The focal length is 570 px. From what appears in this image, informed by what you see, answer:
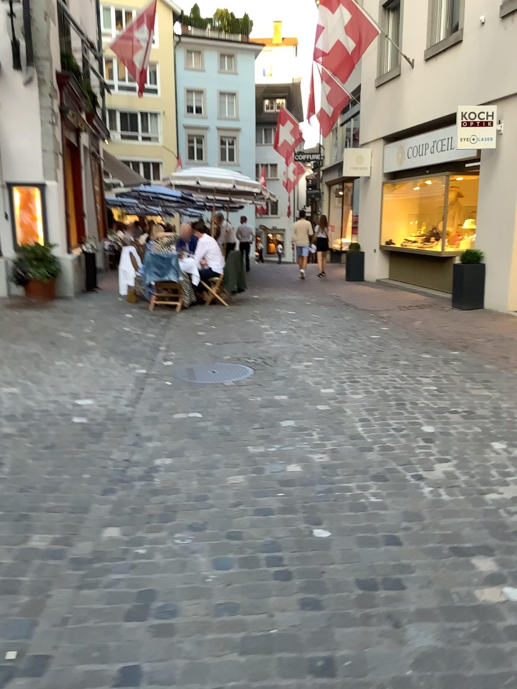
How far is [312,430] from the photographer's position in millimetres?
3705

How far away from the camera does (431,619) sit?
6.39 ft

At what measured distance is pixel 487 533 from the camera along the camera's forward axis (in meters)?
2.49

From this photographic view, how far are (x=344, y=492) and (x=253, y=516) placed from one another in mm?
505

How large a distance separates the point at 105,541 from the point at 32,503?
0.53 meters

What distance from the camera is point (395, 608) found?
2000 millimetres

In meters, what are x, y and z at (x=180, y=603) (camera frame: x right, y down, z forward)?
(-0.28, 0.95, 2.05)

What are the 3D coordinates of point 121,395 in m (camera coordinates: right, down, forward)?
(-1.06, 0.46, 4.43)

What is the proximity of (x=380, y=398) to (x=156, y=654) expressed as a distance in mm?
2885

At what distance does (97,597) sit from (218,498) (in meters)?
0.86

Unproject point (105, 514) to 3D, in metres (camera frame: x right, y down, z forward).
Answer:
(-0.72, 0.83, 2.68)

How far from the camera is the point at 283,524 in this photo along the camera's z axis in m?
2.55

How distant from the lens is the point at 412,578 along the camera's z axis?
7.09ft

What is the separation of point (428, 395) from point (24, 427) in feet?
9.64

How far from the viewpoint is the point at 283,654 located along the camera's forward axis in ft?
5.91

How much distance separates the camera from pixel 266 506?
8.97 feet

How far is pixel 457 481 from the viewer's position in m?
2.97

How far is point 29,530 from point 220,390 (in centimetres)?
222
